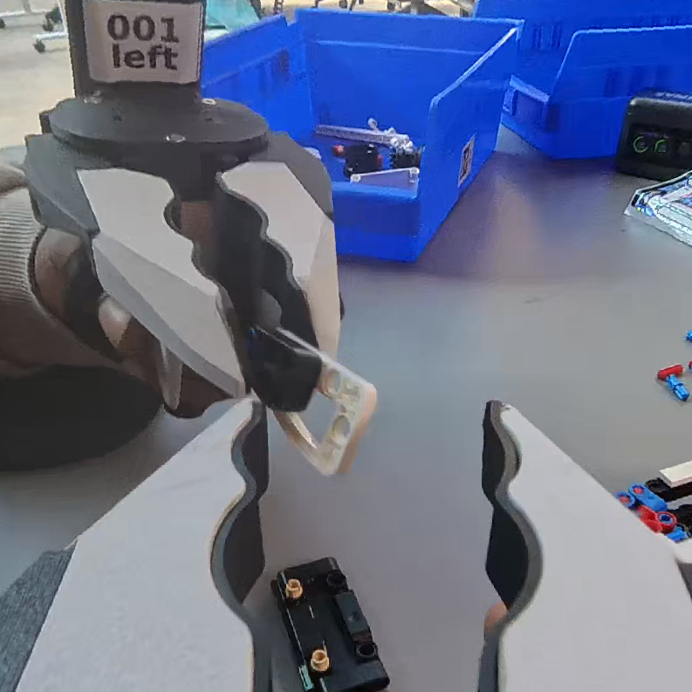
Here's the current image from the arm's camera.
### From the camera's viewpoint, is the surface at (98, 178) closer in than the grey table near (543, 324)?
Yes.

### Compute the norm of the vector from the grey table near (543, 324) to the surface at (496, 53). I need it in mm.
The 3D distance between the grey table near (543, 324) and the surface at (496, 53) comes to 244mm.

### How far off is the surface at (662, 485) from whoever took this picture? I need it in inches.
In camera coordinates, the surface at (662, 485) has a depth of 10.2in.

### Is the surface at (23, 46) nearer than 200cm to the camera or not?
No.

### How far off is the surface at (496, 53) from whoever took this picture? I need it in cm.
The surface at (496, 53) is at a depth of 56.0cm.

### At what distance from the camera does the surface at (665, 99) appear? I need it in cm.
The distance from the camera to the surface at (665, 99) is 59.9cm.

